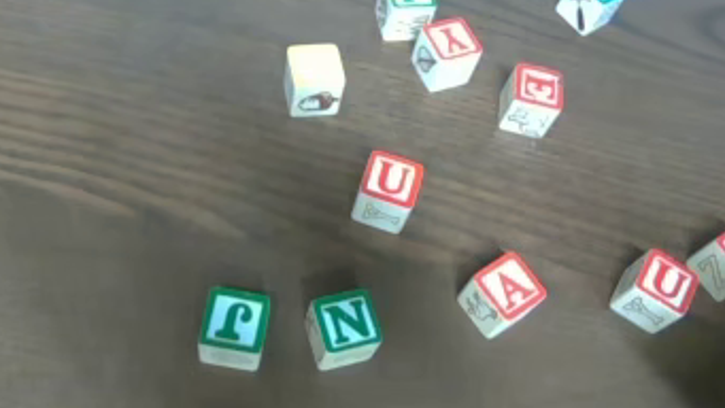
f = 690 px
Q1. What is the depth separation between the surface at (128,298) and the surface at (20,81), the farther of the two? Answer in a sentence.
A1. My estimate is 5.3 centimetres.

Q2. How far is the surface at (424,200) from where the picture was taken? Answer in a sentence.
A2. Its depth is about 41.1 centimetres.

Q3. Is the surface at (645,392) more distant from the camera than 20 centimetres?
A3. yes

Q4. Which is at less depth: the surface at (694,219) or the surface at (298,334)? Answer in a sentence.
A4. It looks like the surface at (298,334) is nearer.

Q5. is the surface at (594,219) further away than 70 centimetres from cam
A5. no

